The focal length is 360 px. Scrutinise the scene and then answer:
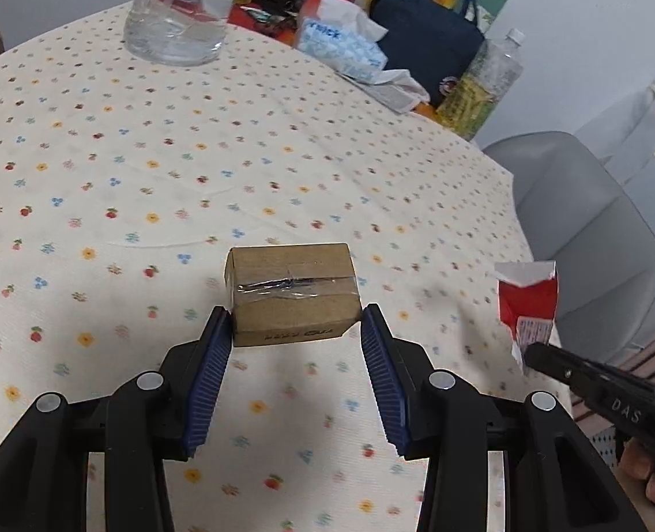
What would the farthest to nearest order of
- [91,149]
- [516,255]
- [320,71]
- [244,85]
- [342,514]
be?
1. [320,71]
2. [516,255]
3. [244,85]
4. [91,149]
5. [342,514]

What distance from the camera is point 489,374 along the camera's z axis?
0.251 metres

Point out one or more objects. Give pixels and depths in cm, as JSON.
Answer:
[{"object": "small taped cardboard box", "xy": [292, 300], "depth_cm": 12.2}, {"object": "wrapper", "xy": [527, 297], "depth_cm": 21.4}, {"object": "yellow-green bottle", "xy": [484, 86], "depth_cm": 50.6}, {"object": "navy bag", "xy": [426, 35], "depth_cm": 52.1}, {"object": "grey chair", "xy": [576, 224], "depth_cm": 57.0}, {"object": "tissue pack", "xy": [339, 44], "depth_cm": 45.2}]

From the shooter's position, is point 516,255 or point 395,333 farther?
point 516,255

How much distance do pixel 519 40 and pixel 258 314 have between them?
628mm

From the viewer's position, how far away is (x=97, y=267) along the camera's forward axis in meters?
0.158

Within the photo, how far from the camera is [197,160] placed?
0.785 feet

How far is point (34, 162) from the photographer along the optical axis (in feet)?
0.544

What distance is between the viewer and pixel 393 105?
490 mm

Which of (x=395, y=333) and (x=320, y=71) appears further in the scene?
(x=320, y=71)

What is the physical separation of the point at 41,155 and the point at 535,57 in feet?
3.795

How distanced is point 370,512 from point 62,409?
0.155 meters

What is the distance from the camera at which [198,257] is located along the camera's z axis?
19.4 cm

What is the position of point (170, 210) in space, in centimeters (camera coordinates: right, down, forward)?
(-9.7, -3.3, 20.3)

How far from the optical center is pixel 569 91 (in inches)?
33.00

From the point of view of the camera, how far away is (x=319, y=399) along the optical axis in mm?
179

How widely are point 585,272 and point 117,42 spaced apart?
0.813 meters

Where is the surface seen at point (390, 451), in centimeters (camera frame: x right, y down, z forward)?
(3.7, 10.4, 17.8)
